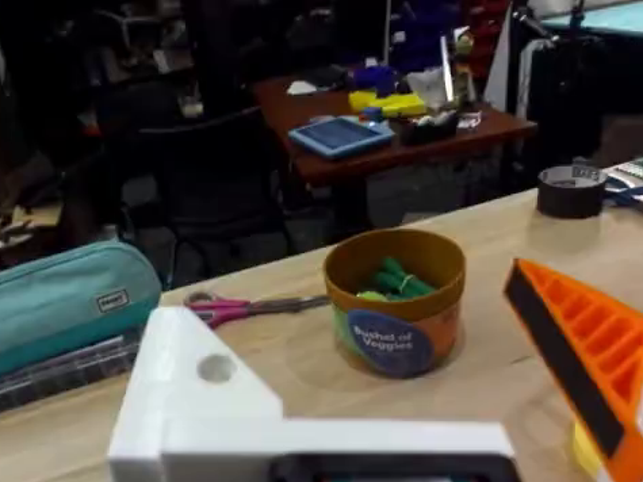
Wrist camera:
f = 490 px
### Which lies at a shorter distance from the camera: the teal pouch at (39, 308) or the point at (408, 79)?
the teal pouch at (39, 308)

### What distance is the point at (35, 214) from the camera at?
around 289.4 centimeters

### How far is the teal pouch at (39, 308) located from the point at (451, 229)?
around 55.3 centimeters

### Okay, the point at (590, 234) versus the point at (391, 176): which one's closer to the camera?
the point at (590, 234)

